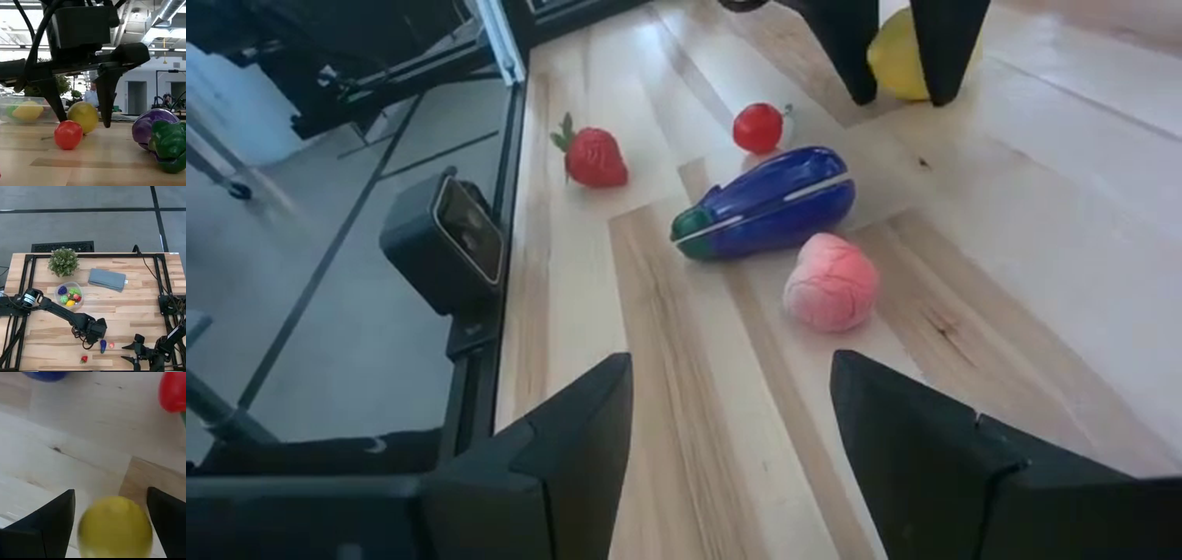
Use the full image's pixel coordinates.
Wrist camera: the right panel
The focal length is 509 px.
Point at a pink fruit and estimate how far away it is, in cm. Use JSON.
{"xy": [832, 283], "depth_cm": 15.6}
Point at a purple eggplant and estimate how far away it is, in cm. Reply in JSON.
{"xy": [765, 202], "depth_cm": 19.1}
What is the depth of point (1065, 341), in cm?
14.3
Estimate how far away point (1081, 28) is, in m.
0.26
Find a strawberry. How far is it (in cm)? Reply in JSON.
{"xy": [594, 156], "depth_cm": 27.3}
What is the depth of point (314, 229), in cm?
254.9
